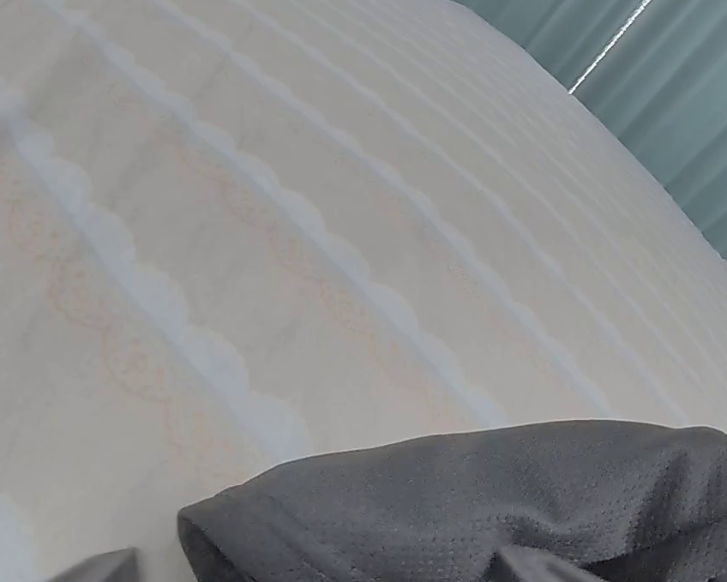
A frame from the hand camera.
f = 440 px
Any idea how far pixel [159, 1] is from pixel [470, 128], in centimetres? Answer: 26.7 centimetres.
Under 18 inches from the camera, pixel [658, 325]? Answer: Yes.
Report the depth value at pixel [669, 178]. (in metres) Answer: 1.195 metres.
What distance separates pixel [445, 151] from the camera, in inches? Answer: 12.4 inches.
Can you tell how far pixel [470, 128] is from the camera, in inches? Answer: 15.0 inches.
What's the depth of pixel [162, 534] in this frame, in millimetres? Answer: 93 millimetres.
